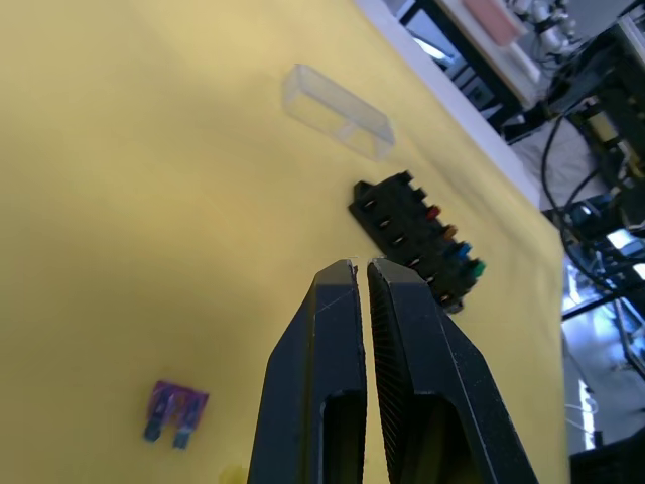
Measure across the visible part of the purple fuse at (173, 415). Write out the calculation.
Real span ≈ 1.7 cm
Edges: (148, 408), (197, 422)
Span in the image = sqrt((197 - 148)^2 + (422 - 408)^2) = 51 px
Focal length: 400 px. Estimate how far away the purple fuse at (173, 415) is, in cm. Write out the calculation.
Distance = focal length * real span / span in the image = 400 * 1.7 / 51 = 13.3 cm
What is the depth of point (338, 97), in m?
0.295
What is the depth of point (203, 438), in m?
0.136
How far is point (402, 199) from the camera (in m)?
0.262
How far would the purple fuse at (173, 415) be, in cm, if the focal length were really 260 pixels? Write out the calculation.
Distance = focal length * real span / span in the image = 260 * 1.7 / 51 = 8.7 cm
